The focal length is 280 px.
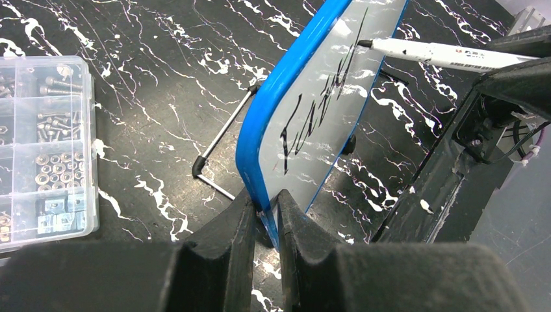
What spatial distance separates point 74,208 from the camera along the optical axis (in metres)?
0.288

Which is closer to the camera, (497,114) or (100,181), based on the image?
(100,181)

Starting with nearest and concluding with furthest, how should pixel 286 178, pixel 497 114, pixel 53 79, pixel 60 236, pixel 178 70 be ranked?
pixel 286 178
pixel 60 236
pixel 53 79
pixel 178 70
pixel 497 114

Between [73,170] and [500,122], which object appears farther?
[500,122]

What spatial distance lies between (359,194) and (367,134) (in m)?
0.093

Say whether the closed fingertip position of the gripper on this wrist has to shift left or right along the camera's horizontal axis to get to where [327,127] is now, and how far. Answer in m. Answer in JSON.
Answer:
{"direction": "right", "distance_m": 0.036}

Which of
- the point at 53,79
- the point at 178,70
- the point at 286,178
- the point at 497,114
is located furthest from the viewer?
the point at 497,114

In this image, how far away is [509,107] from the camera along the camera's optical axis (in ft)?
1.452

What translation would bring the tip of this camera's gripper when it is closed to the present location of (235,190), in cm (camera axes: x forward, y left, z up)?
(21.4, 4.2, -2.3)

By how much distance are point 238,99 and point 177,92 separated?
82 millimetres

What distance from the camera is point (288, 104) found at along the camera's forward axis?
8.8 centimetres

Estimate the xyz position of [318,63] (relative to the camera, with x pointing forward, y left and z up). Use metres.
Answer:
(0.095, -0.016, 0.032)

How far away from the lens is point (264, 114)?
7.4 centimetres

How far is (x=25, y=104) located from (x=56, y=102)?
0.096 feet

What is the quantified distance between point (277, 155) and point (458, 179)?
0.454m

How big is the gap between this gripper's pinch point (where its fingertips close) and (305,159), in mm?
27

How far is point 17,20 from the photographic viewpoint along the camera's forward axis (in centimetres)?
35.2

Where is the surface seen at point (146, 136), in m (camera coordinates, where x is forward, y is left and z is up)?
(0.354, 0.156, 0.028)

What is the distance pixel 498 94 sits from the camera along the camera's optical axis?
5.80 inches

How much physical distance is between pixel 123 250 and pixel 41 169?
33.9cm

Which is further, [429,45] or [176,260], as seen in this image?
[429,45]

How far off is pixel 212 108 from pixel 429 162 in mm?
342

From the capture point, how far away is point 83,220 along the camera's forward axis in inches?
11.32

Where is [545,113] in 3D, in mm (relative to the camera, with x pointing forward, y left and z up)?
(151, -150, 25)

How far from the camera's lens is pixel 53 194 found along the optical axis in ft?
0.941

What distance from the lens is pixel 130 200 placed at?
332 mm

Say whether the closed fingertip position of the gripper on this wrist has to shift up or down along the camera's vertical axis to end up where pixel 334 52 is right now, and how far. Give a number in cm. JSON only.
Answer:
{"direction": "up", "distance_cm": 5.8}
